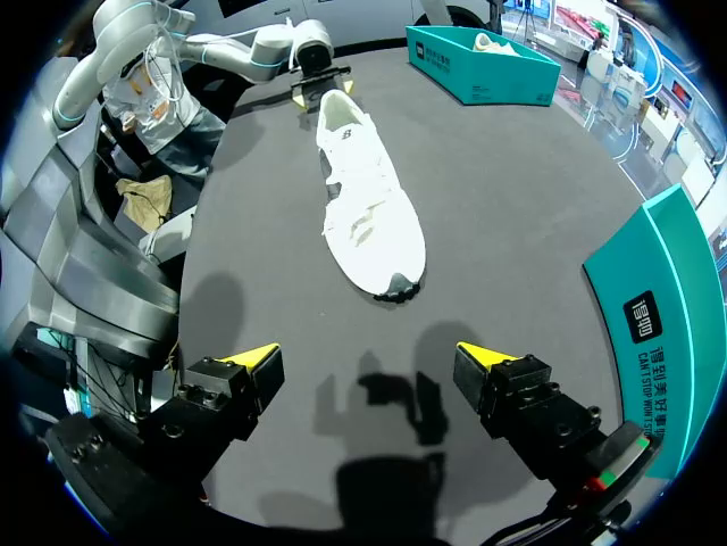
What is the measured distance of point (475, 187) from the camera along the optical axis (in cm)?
31.9

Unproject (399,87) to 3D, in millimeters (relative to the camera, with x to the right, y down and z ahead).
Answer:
(79, -449, 496)

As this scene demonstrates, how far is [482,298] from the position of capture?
0.250 m

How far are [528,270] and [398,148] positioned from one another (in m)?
0.282

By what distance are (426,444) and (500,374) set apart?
18.2 cm

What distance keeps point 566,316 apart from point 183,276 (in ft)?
1.910

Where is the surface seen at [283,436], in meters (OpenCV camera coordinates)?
(-0.097, 0.199, 0.209)

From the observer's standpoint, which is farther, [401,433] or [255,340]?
[255,340]

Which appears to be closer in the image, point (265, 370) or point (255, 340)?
point (265, 370)

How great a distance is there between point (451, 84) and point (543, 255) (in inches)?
17.61

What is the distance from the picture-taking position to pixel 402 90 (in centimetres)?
48.4

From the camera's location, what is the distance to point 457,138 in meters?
0.373

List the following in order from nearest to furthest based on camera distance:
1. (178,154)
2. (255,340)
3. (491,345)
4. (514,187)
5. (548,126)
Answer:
1. (491,345)
2. (255,340)
3. (514,187)
4. (548,126)
5. (178,154)

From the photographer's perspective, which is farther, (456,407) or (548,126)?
(548,126)

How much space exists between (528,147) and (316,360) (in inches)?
19.64

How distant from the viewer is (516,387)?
0.225 feet

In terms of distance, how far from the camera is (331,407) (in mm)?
222

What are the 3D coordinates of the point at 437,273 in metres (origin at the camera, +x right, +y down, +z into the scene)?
(0.081, 0.013, 0.271)

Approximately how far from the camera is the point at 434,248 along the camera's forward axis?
0.938 feet

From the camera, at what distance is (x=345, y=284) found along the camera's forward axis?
0.928ft

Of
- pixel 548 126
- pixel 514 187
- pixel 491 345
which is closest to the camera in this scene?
pixel 491 345

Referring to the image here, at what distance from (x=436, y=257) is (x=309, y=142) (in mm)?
336

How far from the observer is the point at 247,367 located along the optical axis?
7.7 cm
